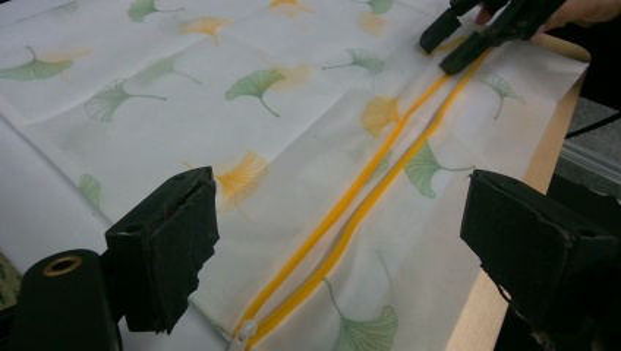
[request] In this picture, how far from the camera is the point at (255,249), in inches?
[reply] 7.5 inches
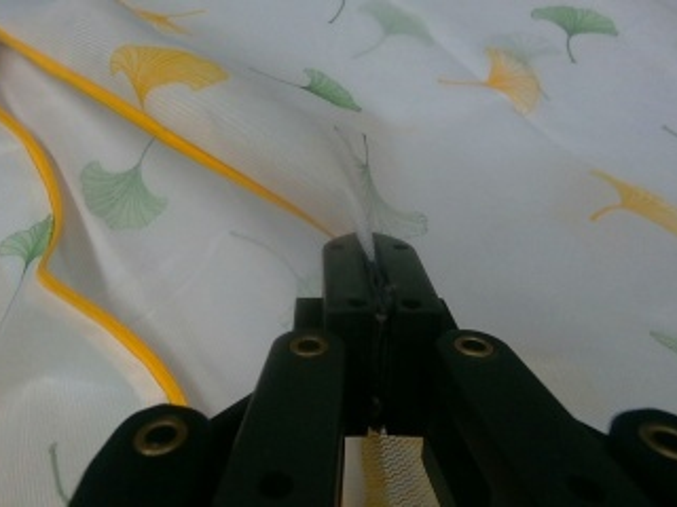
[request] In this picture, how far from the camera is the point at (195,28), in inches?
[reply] 11.0 inches
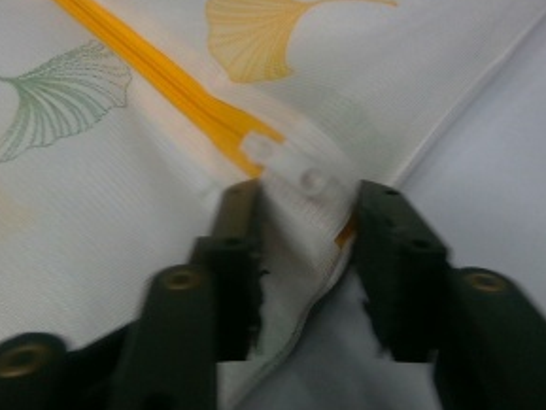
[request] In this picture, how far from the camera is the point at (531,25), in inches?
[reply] 6.1 inches
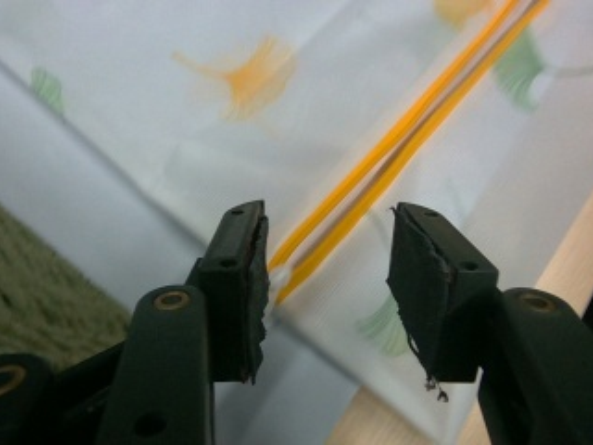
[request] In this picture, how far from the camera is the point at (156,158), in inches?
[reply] 7.1 inches
